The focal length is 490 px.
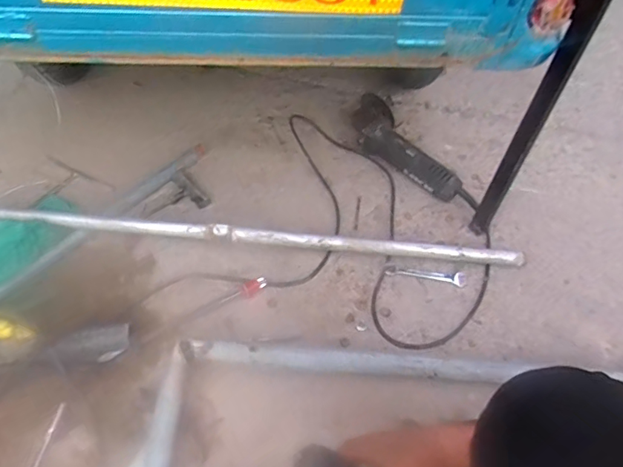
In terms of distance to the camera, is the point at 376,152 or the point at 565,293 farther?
the point at 376,152

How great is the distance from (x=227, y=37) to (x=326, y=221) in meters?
0.42

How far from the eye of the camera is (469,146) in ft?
3.63

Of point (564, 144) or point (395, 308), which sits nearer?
point (395, 308)

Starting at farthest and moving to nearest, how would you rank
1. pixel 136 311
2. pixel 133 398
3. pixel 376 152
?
1. pixel 376 152
2. pixel 136 311
3. pixel 133 398

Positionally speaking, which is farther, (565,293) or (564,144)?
(564,144)

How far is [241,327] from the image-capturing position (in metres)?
0.78

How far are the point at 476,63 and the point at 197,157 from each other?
56.0 cm

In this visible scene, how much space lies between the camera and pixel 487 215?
930 millimetres

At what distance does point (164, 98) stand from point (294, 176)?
38.3cm

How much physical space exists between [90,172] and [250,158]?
1.060ft

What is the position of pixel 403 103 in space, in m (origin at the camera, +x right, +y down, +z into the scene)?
(0.226, -0.322, 1.197)

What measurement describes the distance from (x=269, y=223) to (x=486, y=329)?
418 mm

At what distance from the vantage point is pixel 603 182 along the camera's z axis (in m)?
1.09

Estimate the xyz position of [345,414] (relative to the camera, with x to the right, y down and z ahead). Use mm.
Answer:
(49, 265, 720)

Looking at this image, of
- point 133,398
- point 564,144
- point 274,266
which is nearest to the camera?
point 133,398

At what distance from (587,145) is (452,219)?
45.6 cm

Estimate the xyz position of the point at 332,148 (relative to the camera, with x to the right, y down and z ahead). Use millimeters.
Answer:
(46, -185, 1051)

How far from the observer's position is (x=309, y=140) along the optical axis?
1048 millimetres

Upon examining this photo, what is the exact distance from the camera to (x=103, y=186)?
3.011 feet

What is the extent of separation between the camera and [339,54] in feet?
2.01

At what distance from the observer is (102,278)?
809 millimetres

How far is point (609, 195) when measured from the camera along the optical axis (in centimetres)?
106.9
